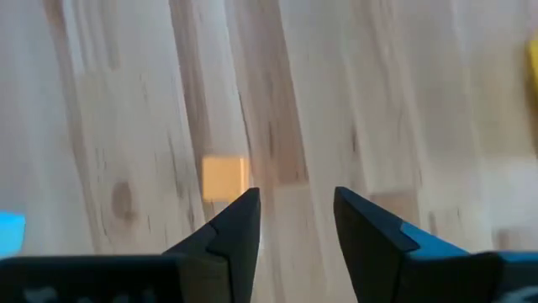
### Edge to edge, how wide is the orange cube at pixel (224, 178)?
Maybe 1.3 in.

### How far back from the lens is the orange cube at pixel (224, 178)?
Somewhere near 7.4 in.

